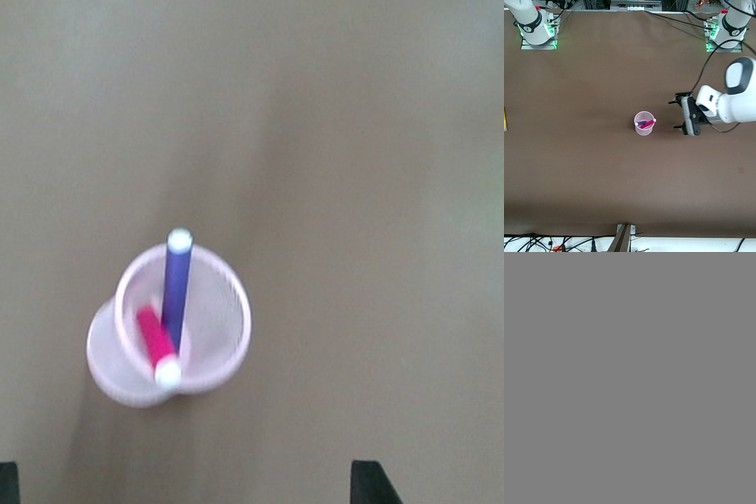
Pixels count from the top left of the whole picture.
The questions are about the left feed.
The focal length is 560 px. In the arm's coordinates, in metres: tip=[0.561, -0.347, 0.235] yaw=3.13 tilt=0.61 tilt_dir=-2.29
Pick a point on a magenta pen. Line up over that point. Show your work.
Magenta pen: pixel (151, 338)
Going straight down, the gripper lands at: (60, 475)
Error right in the picture ≈ 0.039 m
Error up in the picture ≈ 0.080 m
Picture right, in the arm's axes = (cos(yaw), sin(yaw)) = (cos(3.13), sin(3.13)) = (-1.000, 0.012)
Picture up, in the arm's axes = (-sin(yaw), cos(yaw)) = (-0.012, -1.000)
Move = error right × picture right + error up × picture up = 0.039 × (-1.000, 0.012) + 0.080 × (-0.012, -1.000) = (-0.040, -0.080) m
New position = tip + move = (0.561, -0.347) + (-0.040, -0.080) = (0.521, -0.427) m
Length of the move = √((-0.040)² + (-0.080)²) = 0.089 m
Already lined up (within 0.02 m)? 0.089 ≥ 0.02, so no
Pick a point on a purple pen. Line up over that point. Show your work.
Purple pen: pixel (175, 287)
Going straight down, the gripper lands at: (60, 475)
Error right in the picture ≈ 0.045 m
Error up in the picture ≈ 0.106 m
Picture right, in the arm's axes = (cos(yaw), sin(yaw)) = (cos(3.13), sin(3.13)) = (-1.000, 0.012)
Picture up, in the arm's axes = (-sin(yaw), cos(yaw)) = (-0.012, -1.000)
Move = error right × picture right + error up × picture up = 0.045 × (-1.000, 0.012) + 0.106 × (-0.012, -1.000) = (-0.046, -0.105) m
New position = tip + move = (0.561, -0.347) + (-0.046, -0.105) = (0.515, -0.452) m
Length of the move = √((-0.046)² + (-0.105)²) = 0.115 m
Already lined up (within 0.02 m)? 0.115 ≥ 0.02, so no
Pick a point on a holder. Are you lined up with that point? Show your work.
Holder: pixel (220, 342)
Going straight down, the gripper lands at: (60, 475)
Error right in the picture ≈ 0.095 m
Error up in the picture ≈ 0.086 m
Picture right, in the arm's axes = (cos(yaw), sin(yaw)) = (cos(3.13), sin(3.13)) = (-1.000, 0.012)
Picture up, in the arm's axes = (-sin(yaw), cos(yaw)) = (-0.012, -1.000)
Move = error right × picture right + error up × picture up = 0.095 × (-1.000, 0.012) + 0.086 × (-0.012, -1.000) = (-0.096, -0.085) m
New position = tip + move = (0.561, -0.347) + (-0.096, -0.085) = (0.465, -0.432) m
Length of the move = √((-0.096)² + (-0.085)²) = 0.128 m
Lined up (within 0.02 m)? 0.128 ≥ 0.02, so no
